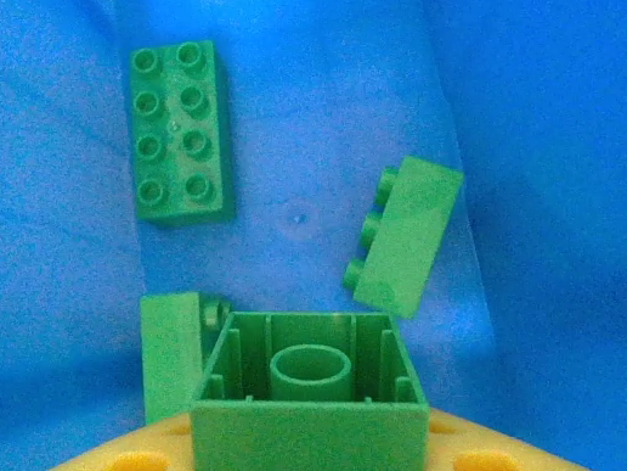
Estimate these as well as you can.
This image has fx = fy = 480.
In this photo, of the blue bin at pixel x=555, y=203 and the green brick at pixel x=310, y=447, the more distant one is the blue bin.
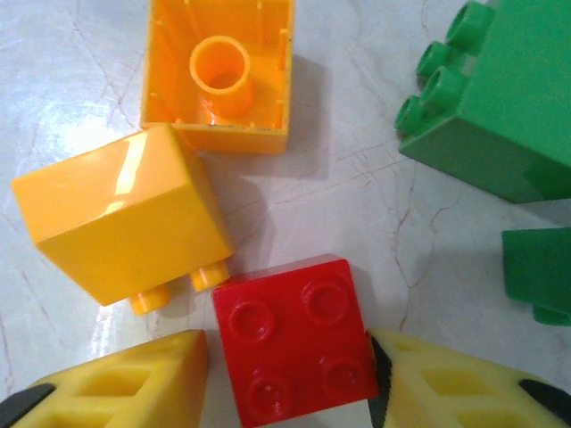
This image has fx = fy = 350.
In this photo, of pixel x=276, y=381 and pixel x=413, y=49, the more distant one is pixel x=413, y=49.
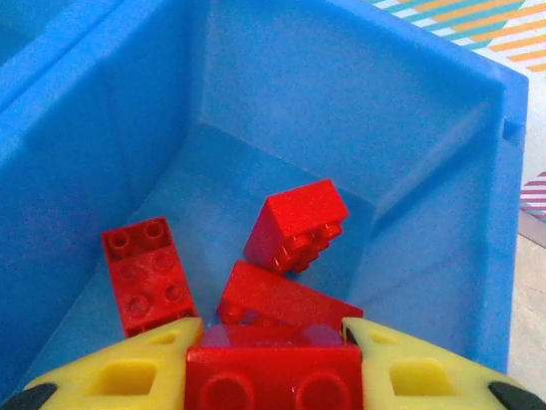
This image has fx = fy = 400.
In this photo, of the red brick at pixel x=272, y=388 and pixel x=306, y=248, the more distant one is pixel x=306, y=248.
